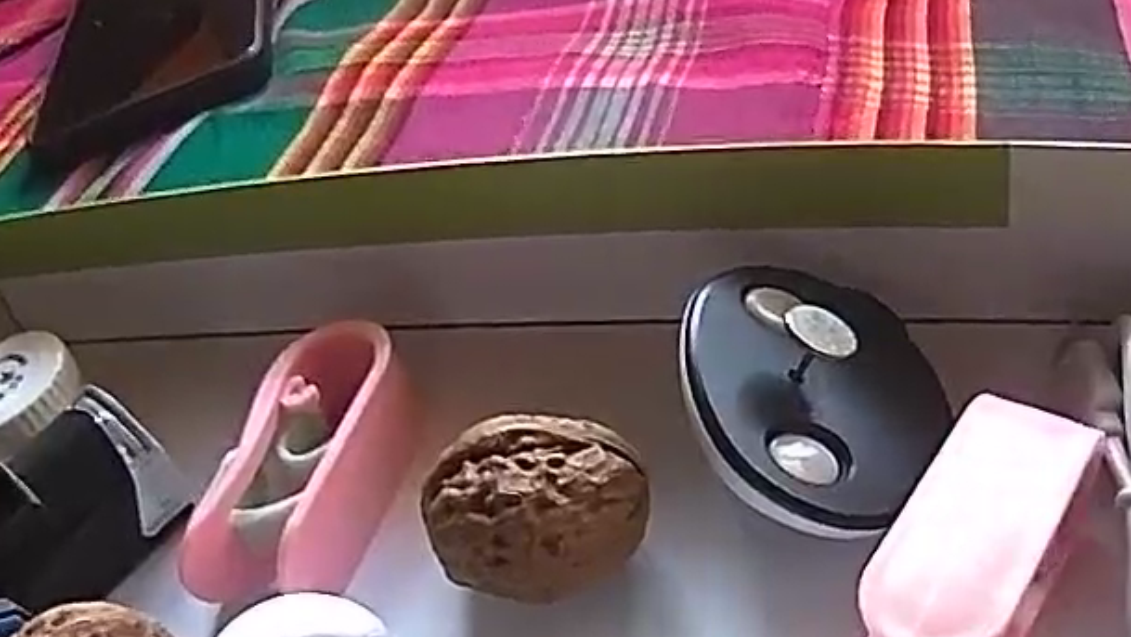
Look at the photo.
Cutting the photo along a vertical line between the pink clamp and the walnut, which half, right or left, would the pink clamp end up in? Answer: right
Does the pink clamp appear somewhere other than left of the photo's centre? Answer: yes
